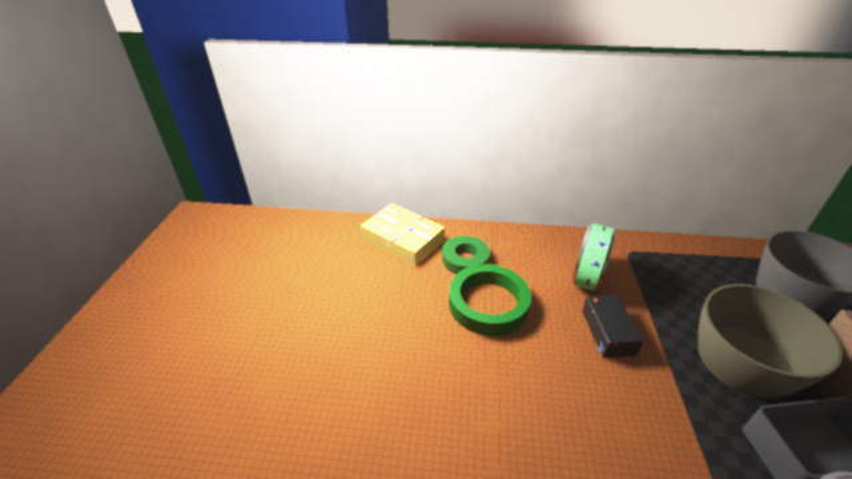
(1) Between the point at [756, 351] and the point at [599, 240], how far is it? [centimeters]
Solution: 22
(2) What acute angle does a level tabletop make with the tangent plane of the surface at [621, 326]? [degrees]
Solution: 0
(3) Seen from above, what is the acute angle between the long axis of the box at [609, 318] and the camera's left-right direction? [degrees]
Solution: 86
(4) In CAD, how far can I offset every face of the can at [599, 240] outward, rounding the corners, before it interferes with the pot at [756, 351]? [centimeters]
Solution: 11
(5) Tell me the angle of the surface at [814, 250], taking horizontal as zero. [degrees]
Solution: 80
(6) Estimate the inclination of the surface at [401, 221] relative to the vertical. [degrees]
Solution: 90
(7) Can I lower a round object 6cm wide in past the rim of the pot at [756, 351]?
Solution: Yes.
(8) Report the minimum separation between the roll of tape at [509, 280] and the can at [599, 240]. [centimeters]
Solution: 6
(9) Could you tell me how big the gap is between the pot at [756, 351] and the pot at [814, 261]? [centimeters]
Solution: 5
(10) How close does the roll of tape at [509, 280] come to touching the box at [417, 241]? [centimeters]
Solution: 7
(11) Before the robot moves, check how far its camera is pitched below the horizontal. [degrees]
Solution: 39
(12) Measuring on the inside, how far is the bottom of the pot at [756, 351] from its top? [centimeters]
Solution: 6
